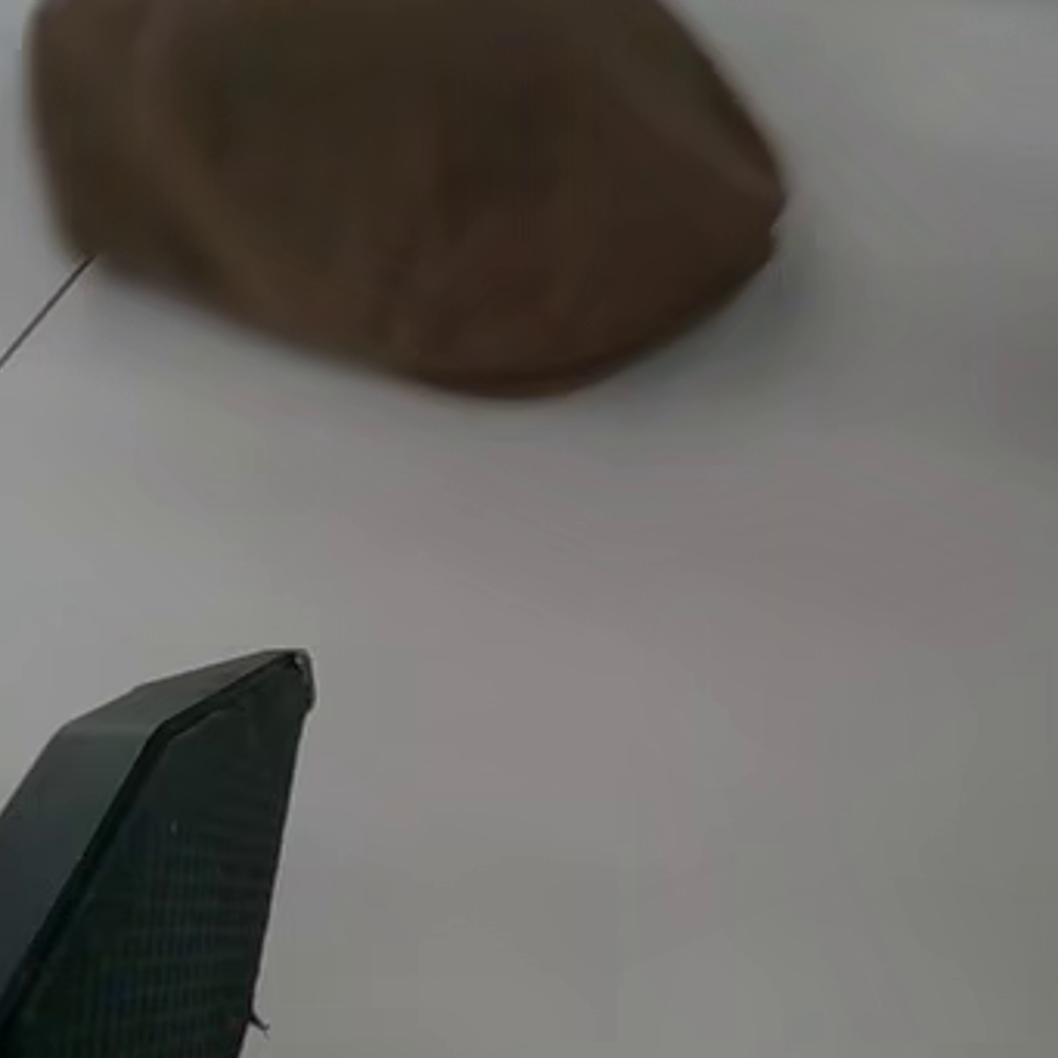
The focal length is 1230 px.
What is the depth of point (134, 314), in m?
0.373
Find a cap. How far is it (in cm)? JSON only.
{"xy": [404, 113], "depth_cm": 34.8}
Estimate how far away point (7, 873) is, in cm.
6.4
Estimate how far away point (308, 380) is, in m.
0.360
